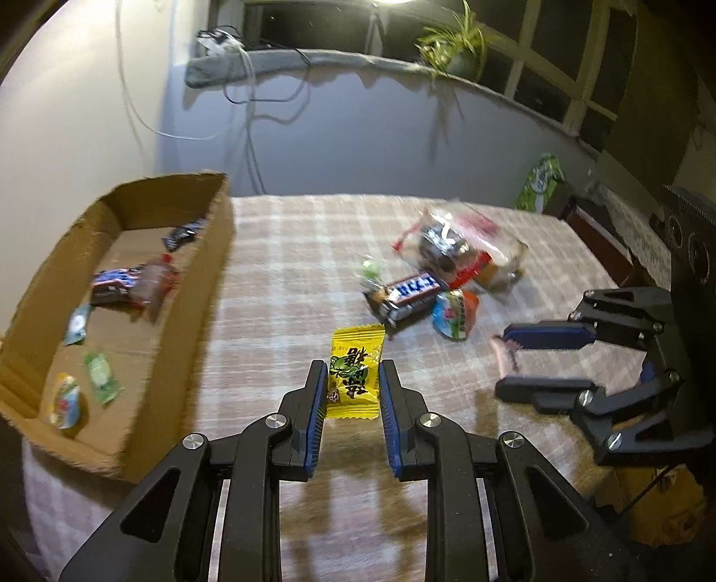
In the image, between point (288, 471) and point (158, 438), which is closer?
point (288, 471)

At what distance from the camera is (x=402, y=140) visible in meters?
0.662

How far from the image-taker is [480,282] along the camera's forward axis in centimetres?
26.0

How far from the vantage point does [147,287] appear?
6.11 inches

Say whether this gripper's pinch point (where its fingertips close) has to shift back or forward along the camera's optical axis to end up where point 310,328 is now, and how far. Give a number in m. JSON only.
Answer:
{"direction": "forward", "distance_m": 0.071}

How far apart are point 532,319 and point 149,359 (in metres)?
0.314

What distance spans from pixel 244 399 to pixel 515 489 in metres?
0.156

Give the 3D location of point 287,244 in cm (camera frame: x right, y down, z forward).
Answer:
(-6.4, -5.1, 26.0)

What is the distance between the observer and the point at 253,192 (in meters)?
0.688

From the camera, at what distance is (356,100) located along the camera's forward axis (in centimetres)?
55.6

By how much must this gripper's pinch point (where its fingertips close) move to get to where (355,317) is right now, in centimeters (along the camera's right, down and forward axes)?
(0.2, -1.9, 8.5)

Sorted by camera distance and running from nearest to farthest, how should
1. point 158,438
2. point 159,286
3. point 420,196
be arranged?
point 158,438 → point 159,286 → point 420,196

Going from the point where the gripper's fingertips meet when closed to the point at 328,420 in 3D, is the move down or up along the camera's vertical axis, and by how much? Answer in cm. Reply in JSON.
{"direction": "down", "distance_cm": 4.1}

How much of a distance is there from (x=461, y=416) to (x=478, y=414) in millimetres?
15

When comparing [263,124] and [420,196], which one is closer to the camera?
[263,124]

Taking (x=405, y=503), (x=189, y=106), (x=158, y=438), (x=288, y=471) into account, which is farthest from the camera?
(x=189, y=106)

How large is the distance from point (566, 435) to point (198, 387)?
0.944 ft

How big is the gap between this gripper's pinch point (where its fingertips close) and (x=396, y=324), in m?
0.092

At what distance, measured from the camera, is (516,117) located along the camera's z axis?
0.623 m

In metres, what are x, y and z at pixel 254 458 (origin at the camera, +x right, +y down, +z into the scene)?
(-0.027, 0.043, 0.061)

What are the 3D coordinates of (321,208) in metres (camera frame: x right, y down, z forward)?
(-0.037, -0.103, 0.309)

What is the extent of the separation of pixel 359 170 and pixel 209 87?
46.7cm

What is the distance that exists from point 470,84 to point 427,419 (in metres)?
0.835

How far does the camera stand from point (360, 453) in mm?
145

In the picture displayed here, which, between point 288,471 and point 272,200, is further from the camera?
point 272,200

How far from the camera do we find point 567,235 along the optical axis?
15.76 inches

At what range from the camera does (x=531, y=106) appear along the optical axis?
1.137 m
